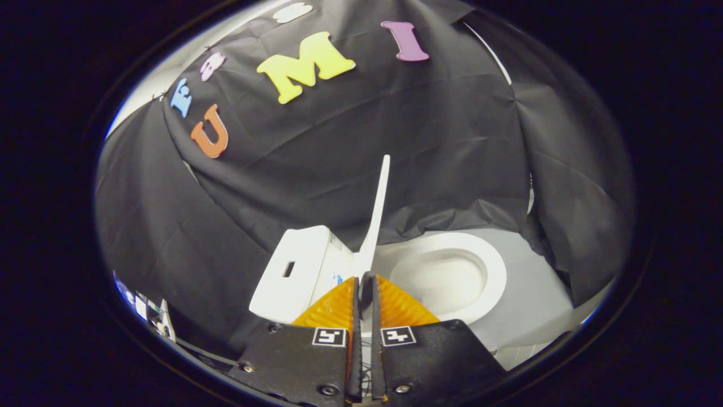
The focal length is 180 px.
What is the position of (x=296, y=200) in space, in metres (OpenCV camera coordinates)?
(-0.436, -0.043, 1.080)

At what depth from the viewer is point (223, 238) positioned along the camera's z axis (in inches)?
37.06

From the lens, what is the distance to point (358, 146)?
0.85 m

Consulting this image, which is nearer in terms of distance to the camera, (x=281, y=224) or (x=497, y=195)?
(x=497, y=195)

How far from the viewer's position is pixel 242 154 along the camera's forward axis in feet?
2.70

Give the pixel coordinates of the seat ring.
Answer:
(491, 265)

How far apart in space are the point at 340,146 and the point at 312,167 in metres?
0.20

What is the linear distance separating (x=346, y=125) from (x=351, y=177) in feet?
1.07

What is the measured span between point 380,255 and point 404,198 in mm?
609

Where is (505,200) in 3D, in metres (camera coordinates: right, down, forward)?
(0.824, -0.038, 0.850)

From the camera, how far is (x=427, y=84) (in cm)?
61.0

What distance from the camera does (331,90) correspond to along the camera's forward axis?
2.069 ft

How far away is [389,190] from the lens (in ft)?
3.47

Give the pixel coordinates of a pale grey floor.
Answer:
(531,288)

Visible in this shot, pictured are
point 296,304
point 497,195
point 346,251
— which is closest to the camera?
point 296,304

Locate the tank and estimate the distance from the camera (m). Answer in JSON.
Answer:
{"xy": [302, 271], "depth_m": 0.430}

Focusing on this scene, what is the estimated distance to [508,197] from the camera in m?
0.82

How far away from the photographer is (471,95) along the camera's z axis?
587 millimetres

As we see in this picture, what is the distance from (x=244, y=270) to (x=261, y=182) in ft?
2.46

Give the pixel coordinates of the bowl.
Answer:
(446,280)

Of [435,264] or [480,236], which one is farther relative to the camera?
[480,236]
